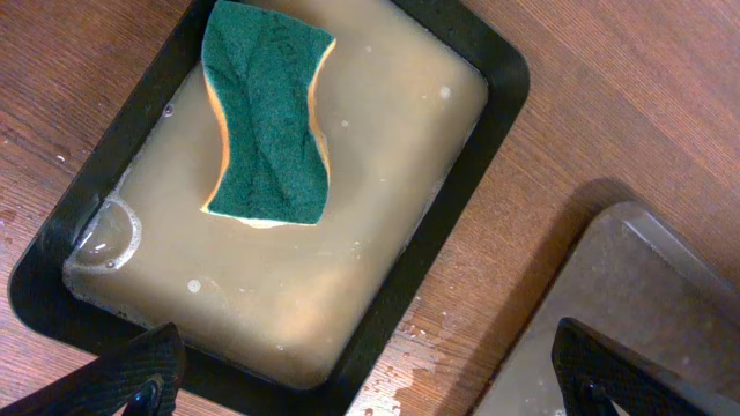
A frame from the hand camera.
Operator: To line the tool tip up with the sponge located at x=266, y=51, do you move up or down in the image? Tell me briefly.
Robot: Nudge it up.
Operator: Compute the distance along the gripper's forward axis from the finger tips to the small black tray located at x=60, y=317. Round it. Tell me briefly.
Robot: Approximately 8 cm.
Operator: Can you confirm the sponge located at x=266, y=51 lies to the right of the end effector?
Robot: No.
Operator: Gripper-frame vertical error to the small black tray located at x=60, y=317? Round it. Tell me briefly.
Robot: Move the gripper 6 cm down.
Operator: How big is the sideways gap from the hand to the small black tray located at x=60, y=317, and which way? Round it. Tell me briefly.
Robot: Should be 16 cm left.
